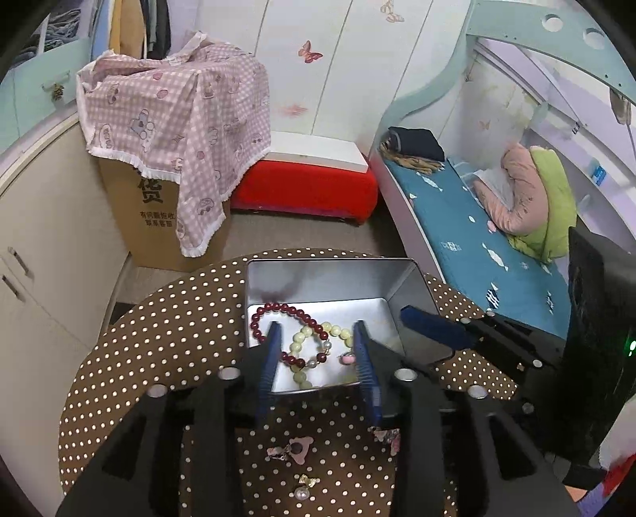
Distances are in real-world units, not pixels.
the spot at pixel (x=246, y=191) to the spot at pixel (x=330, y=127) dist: 628 mm
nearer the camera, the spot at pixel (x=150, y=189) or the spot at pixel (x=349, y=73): the spot at pixel (x=150, y=189)
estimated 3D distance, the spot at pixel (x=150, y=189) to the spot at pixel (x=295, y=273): 794 mm
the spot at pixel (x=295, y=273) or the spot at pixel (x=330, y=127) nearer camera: the spot at pixel (x=295, y=273)
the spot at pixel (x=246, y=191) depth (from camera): 1170 mm
